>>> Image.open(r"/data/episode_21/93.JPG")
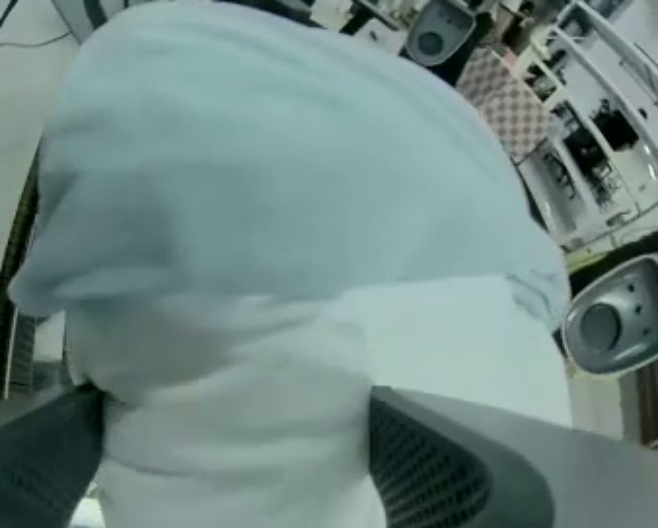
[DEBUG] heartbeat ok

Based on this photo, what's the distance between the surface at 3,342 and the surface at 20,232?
8.2 cm
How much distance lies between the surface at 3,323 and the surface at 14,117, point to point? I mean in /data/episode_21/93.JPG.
127.5 cm
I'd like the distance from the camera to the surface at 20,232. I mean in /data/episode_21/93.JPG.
13.3 cm
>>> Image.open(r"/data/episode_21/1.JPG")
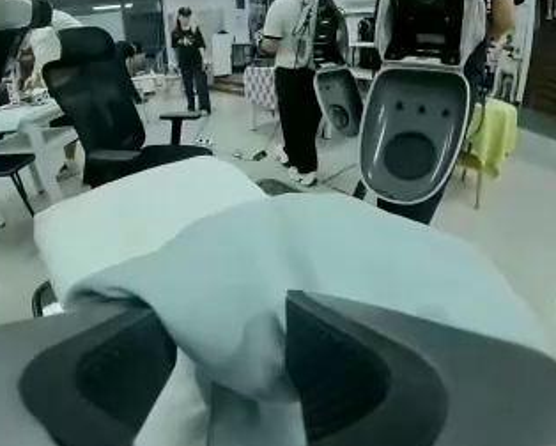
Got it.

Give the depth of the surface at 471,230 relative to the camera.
163.0 cm
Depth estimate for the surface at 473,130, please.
145.7 cm
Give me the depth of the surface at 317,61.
140.5 cm
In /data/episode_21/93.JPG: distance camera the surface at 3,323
11.1 cm
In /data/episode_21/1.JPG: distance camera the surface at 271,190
71.5 cm
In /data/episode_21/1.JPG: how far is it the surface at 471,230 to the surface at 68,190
302.3 cm
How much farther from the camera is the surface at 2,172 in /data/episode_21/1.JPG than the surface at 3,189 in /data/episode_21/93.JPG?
64.3 cm
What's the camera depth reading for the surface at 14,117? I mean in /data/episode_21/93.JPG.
62.8 cm
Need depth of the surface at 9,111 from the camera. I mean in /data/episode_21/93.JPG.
61.5 cm
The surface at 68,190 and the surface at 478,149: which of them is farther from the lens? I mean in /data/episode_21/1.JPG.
the surface at 68,190
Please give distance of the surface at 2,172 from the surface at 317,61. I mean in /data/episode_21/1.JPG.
221.0 cm
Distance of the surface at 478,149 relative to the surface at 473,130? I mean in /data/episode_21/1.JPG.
12.4 cm
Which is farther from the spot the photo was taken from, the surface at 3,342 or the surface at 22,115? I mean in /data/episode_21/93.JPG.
the surface at 22,115
